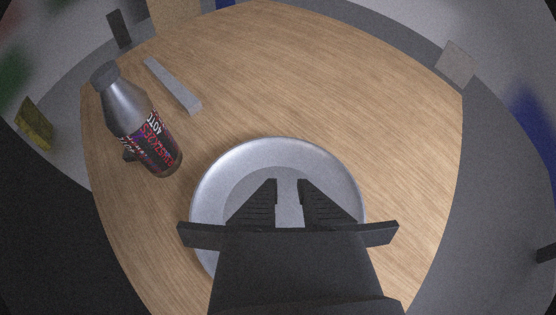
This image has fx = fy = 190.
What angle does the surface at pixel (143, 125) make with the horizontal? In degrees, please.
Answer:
89
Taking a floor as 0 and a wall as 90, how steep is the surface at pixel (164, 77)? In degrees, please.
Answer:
0
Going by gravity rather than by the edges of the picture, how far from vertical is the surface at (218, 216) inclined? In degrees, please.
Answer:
70
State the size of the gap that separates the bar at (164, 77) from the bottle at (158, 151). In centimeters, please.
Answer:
5
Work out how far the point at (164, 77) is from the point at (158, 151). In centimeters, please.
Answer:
22
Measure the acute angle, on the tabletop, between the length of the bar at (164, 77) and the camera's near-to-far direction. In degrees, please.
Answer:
50
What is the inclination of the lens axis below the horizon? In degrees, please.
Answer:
59
